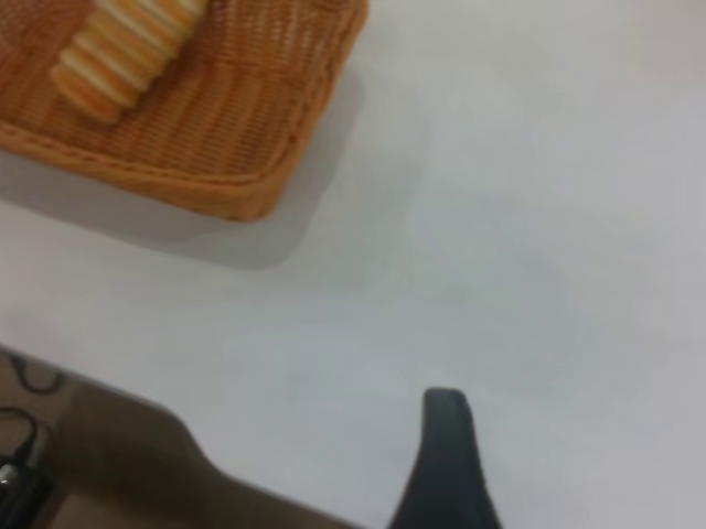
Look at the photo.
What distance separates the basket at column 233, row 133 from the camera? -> 49.7 centimeters
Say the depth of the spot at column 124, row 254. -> 46.1 centimeters
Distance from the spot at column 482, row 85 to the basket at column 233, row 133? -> 20.4 centimeters
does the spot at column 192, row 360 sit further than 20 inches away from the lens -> no
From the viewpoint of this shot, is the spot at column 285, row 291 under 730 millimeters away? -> yes
